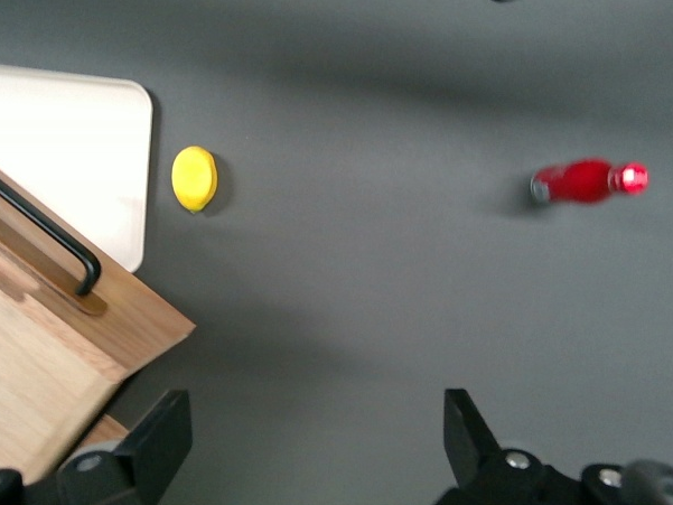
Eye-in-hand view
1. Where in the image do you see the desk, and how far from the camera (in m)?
[401, 317], 0.617m
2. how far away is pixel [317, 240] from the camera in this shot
It's 0.608m away.
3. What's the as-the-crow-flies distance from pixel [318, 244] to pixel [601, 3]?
Looks like 0.495m.
